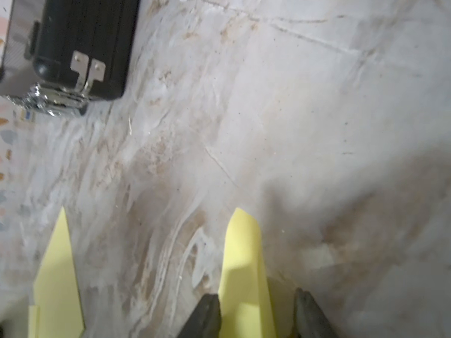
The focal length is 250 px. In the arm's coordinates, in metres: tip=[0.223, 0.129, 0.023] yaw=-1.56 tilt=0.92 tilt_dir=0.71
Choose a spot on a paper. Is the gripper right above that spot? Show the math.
Paper: pixel (56, 295)
Where the gripper would land: (259, 306)
Offset right in the picture: about -0.302 m
Offset up in the picture: about -0.054 m, after correcting for the viewing angle (in raw pixels, the point is above the landing spot)
Picture right, in the arm's axes = (cos(yaw), sin(yaw)) = (cos(-1.56), sin(-1.56)) = (0.011, -1.000)
Picture up, in the arm's axes = (-sin(yaw), cos(yaw)) = (1.000, 0.011)
Move = offset right * picture right + offset up * picture up = -0.302 * (0.011, -1.000) + (-0.054) * (1.000, 0.011) = (-0.057, 0.301) m
Goal = tip + move = (0.223, 0.129) + (-0.057, 0.301) = (0.166, 0.430) m
Distance to move = sqrt((-0.057)^2 + 0.301^2) = 0.306 m
Lined up (within 0.02 m)? 0.306 >= 0.02, so no
